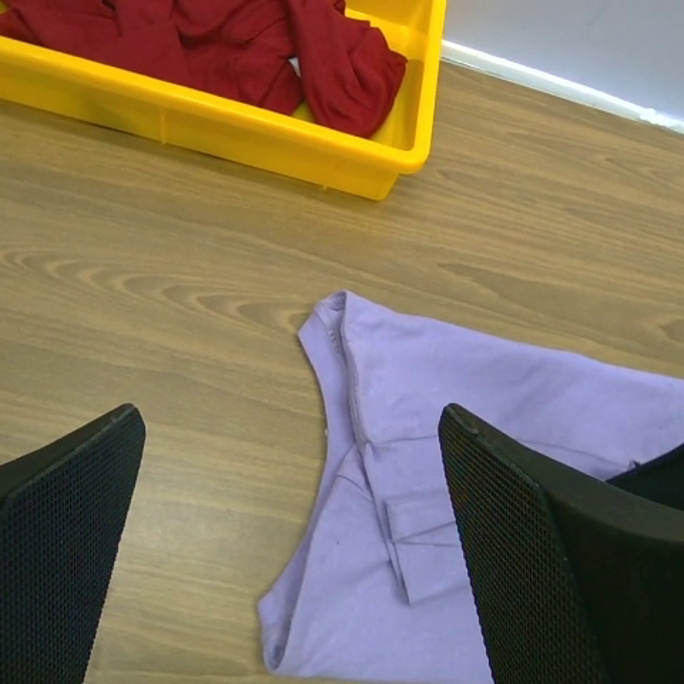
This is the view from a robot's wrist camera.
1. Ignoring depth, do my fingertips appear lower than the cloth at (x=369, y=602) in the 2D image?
No.
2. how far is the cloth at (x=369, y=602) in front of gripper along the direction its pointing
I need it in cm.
1.0 cm.
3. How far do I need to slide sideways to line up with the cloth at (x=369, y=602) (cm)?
3.9 cm to the right.
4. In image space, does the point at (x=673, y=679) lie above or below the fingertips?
Below.
